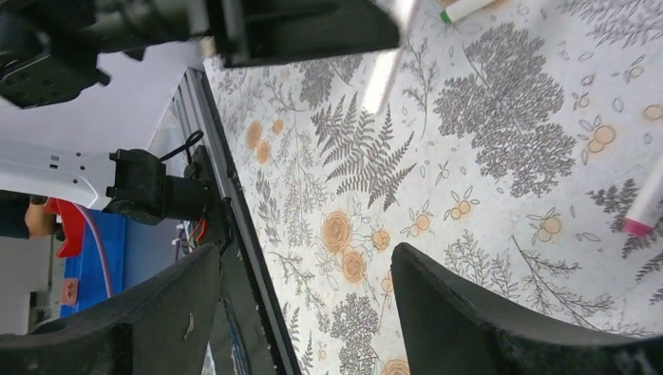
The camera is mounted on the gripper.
The surface at (621, 66) has a depth from the camera of twenty-five centimetres.
The surface at (612, 109) and the surface at (407, 179) are fifteen centimetres apart.
The distance between the camera and the surface at (555, 210) comes out to twenty-six centimetres.
From the lens, the surface at (591, 297) is about twenty-four centimetres away.
From the lens, the surface at (162, 48) is about seventy-three centimetres away.
The distance between the camera and the surface at (268, 365) comes out to forty-four centimetres.
